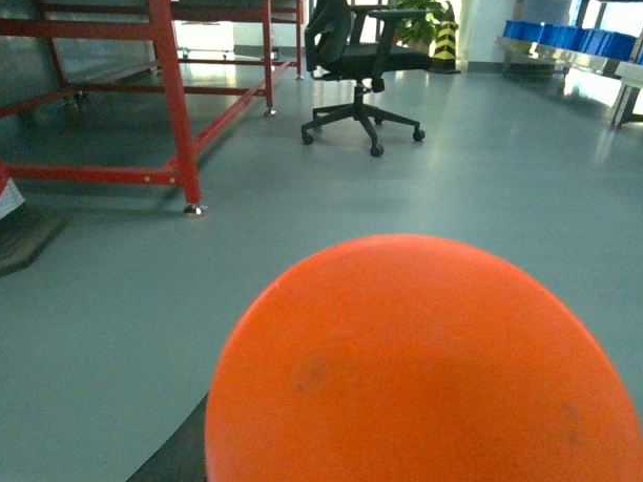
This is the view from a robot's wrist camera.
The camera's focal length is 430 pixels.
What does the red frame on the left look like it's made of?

Painted metal

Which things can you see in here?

I can see a rounded orange object, a red frame, a black swivel chair, blue bins, a green plant and a yellow-and-black striped object.

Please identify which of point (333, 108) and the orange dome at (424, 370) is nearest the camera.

the orange dome at (424, 370)

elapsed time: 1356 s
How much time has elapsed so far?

The elapsed time is 1356 seconds.

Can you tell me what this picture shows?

A smooth, rounded orange object fills the foreground of a room with a grey floor, with a red metal frame and a black office chair behind it.

